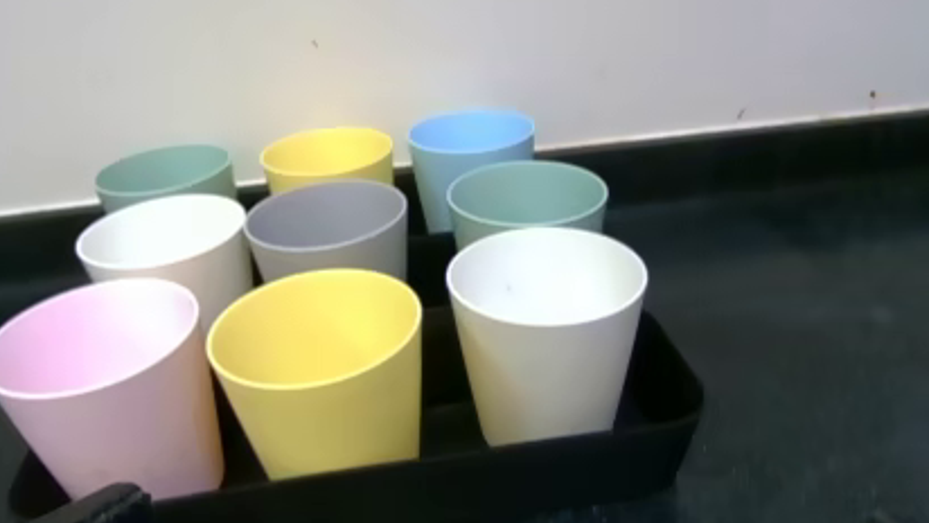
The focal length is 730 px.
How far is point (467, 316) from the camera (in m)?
0.261
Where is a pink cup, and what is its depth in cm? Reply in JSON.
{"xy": [91, 364], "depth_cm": 28.2}
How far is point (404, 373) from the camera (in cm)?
24.5
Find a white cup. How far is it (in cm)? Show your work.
Pixel: (549, 282)
Edges: (540, 229), (568, 434)
Apparent size = √((568 − 540)² + (434 − 229)²) = 207 px
Physical size ≈ 8.4 cm
Distance from the camera = focal length × physical size ÷ apparent size = 730 × 8.4 ÷ 207 = 29.6 cm
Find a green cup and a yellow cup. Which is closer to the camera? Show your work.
Green cup: pixel (512, 194), depth ≈ 37.2 cm
Yellow cup: pixel (312, 348), depth ≈ 28.7 cm
Comparison: 28.7 < 37.2
Closer: yellow cup
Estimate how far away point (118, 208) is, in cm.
38.3
